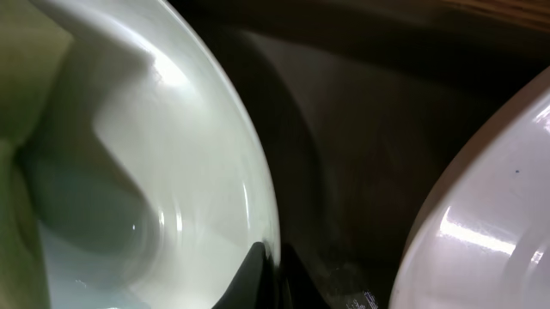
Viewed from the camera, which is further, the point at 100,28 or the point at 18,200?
the point at 18,200

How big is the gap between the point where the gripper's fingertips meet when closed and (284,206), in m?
0.017

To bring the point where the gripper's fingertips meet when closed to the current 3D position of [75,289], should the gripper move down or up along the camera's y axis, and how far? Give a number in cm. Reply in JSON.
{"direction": "down", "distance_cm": 2.2}

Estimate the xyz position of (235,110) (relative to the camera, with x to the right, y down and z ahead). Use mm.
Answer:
(-11, -13, 85)

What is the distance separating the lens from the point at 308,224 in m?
0.097

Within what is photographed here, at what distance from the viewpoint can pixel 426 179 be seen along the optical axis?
8.7cm

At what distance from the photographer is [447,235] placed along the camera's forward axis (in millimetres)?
81

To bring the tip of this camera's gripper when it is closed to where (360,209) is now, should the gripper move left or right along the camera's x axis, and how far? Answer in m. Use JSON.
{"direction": "right", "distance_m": 0.030}

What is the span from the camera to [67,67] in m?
0.092

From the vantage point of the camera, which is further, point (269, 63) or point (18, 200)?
point (18, 200)

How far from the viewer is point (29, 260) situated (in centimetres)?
11.3

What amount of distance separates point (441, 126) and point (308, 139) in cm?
3.9

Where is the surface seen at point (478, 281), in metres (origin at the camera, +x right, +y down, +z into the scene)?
(0.062, 0.039, 0.084)

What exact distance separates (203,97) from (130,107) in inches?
1.03

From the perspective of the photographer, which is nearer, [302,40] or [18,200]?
[302,40]

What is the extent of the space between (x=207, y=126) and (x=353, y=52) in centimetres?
4.9

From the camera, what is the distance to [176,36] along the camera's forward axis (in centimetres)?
8.2

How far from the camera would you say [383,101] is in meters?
0.083

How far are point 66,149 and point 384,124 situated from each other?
0.110 metres

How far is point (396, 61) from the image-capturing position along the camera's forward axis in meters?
0.080

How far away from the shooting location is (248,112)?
0.293 ft

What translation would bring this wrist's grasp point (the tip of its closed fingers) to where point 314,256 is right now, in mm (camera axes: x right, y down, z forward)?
(15, 2, 5)

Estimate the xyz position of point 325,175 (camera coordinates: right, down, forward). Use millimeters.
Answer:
(17, 7, 92)

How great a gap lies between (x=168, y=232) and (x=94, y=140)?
0.042m

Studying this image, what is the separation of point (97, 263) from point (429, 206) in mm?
124
